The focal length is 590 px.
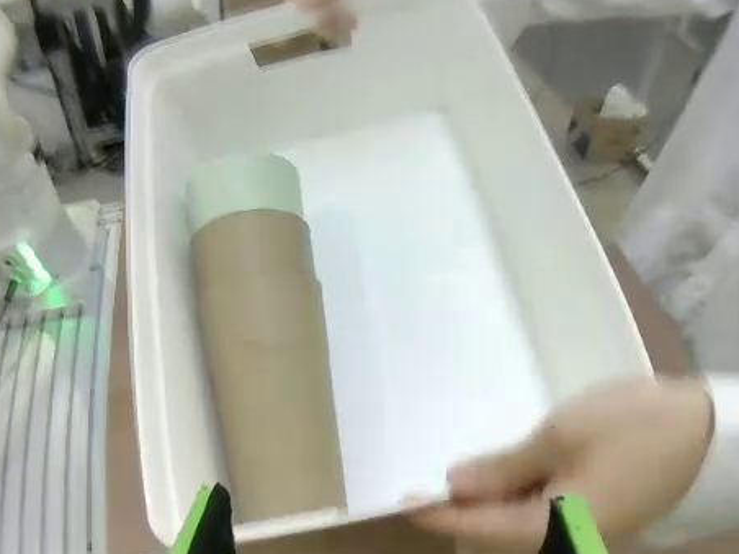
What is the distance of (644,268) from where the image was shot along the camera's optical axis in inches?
26.22

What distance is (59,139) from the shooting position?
7.390 ft

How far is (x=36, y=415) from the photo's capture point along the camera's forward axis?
2.158 feet

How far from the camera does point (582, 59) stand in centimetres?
310.0

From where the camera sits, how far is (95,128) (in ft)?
7.764

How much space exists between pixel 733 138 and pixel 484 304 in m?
0.330

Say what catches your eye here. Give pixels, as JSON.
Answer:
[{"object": "basket", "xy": [139, 299]}]

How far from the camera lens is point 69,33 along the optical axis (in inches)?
78.61

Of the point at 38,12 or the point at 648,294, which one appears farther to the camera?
the point at 38,12

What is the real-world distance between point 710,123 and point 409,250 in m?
0.369

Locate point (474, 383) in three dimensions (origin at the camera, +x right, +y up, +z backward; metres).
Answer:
(0.071, -0.071, -0.385)

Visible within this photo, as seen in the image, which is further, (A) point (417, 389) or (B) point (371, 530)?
(B) point (371, 530)

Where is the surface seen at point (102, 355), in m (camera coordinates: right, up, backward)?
(-0.361, -0.103, -0.730)

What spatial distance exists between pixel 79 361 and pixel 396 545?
51.5cm

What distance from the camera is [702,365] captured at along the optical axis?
58.5cm

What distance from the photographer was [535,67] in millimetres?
2996

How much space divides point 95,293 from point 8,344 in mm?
154

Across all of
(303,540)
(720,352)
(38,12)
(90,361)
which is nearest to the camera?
(303,540)
